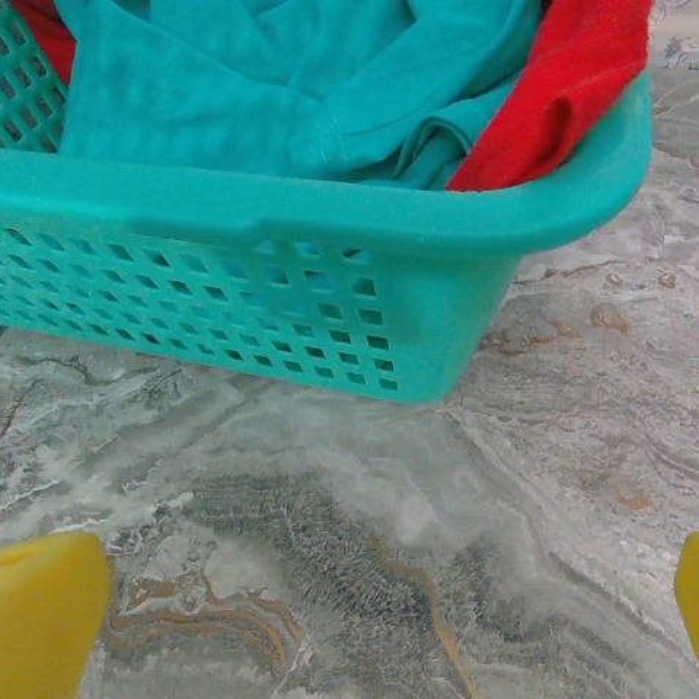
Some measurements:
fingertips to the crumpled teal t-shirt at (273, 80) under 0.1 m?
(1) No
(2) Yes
(1)
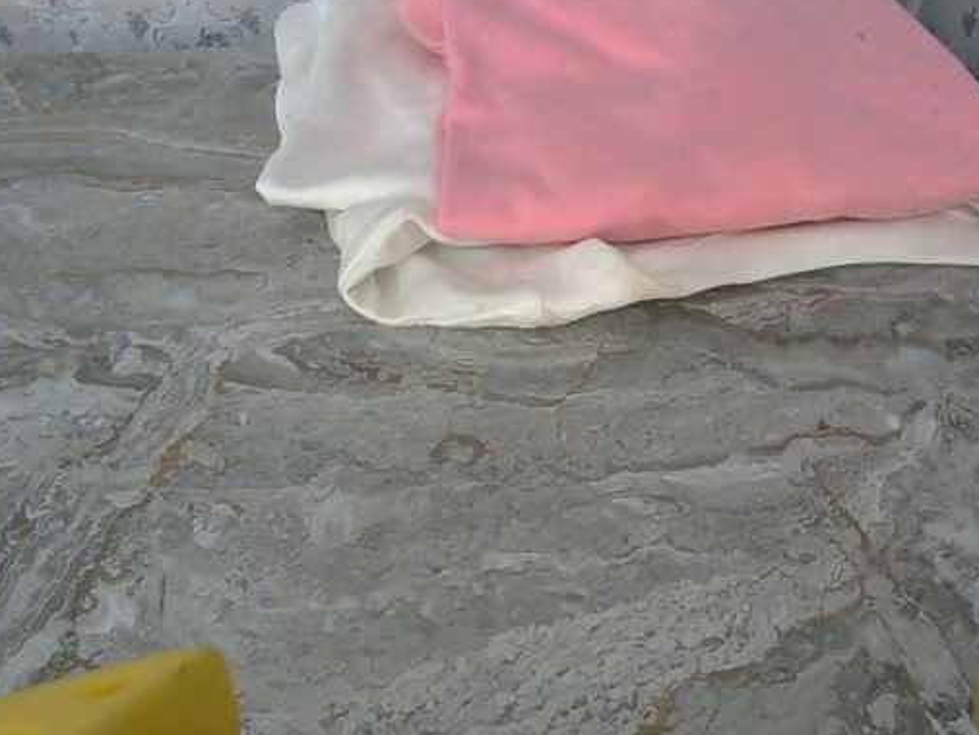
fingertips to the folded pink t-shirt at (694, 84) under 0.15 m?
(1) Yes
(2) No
(2)
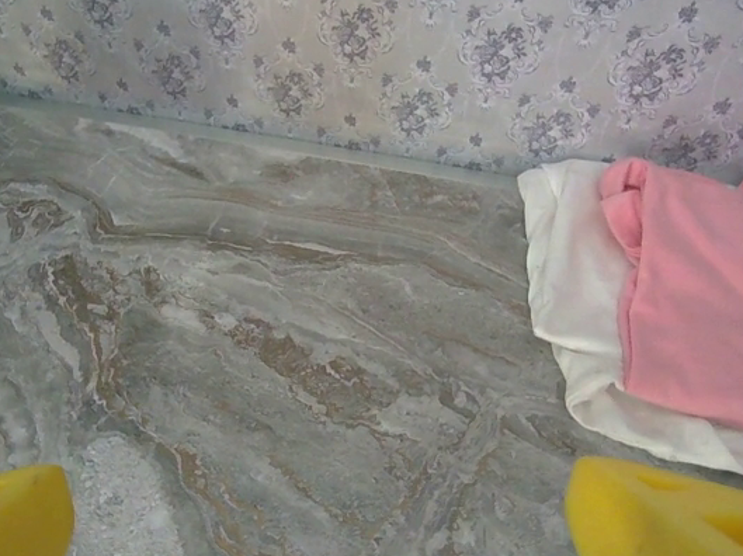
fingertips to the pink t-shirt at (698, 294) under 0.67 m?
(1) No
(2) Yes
(2)
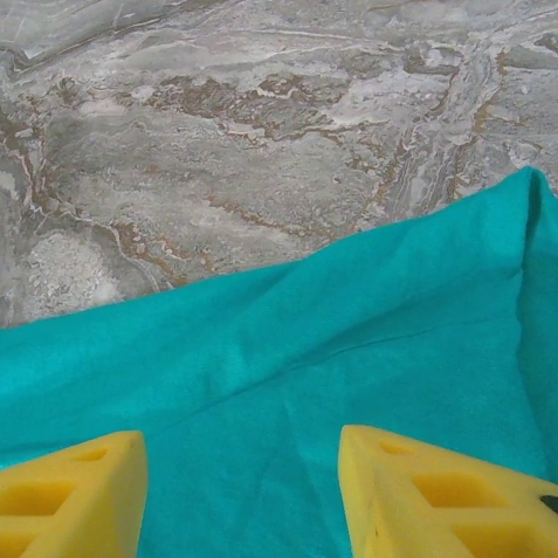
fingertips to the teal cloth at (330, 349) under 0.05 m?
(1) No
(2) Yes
(1)
